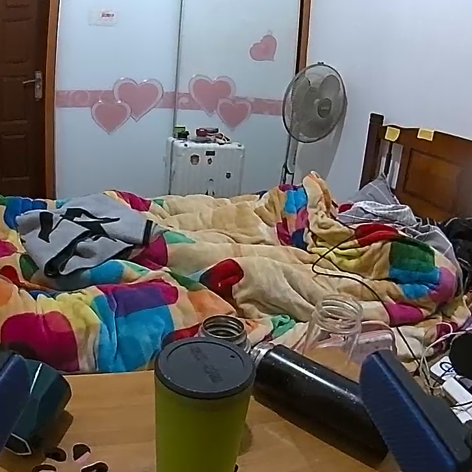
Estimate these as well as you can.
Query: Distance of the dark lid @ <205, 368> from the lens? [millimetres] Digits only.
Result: 247
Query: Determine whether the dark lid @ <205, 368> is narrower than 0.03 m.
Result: No
